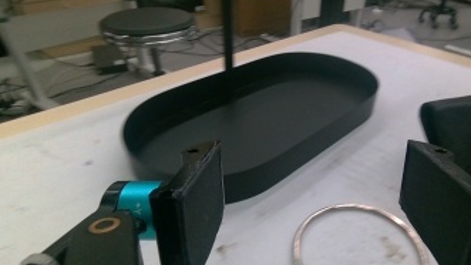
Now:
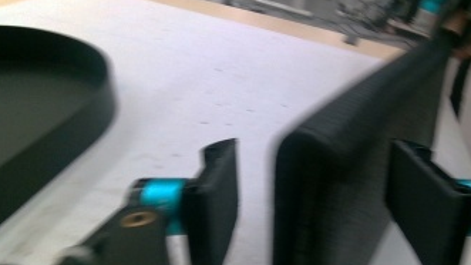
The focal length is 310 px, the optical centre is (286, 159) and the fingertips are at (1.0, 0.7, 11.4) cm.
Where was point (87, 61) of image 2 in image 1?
[361, 80]
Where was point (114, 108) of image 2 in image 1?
[374, 109]
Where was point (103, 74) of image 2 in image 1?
[374, 89]
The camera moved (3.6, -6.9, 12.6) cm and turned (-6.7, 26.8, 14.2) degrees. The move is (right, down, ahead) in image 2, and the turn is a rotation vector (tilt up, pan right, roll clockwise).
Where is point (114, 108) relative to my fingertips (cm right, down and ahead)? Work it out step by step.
Same point in image 1: (374, 109)
Lens distortion: small
With the camera's turn undone = (374, 109) rotated by (6.7, -26.8, -14.2) degrees = (208, 69)
Parallax in x = 208 - 114 = 94 px
Pixels from centre = 208 - 286 = -78 px
Depth = (focal length * move right - pixels from centre * move ahead) / parallax = (310 * 3.6 - (-78) * 12.6) / 94 = (1116 - (-982.8)) / 94 = 2098.8 / 94 = 22.3 cm
Right of the camera = (x - centre x) * depth / focal length = (114 - 286) * 22.3 / 310 = -12.4 cm
Down from the camera = (y - centre y) * depth / focal length = (108 - 159) * 22.3 / 310 = -3.7 cm
Offset = (right, down, depth) - fingertips = (-12.4, -3.7, 22.3) - (1.0, 0.7, 11.4) = (-13.4, -4.4, 10.9) cm
Between the fingers? no
